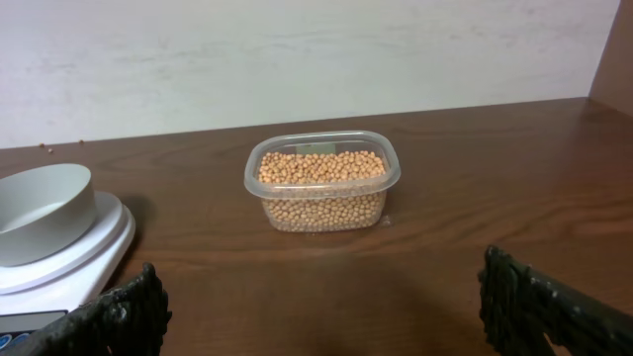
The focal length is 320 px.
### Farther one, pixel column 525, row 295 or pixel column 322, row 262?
pixel column 322, row 262

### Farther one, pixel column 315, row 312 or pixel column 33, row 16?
pixel column 33, row 16

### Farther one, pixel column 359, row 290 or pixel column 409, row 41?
pixel column 409, row 41

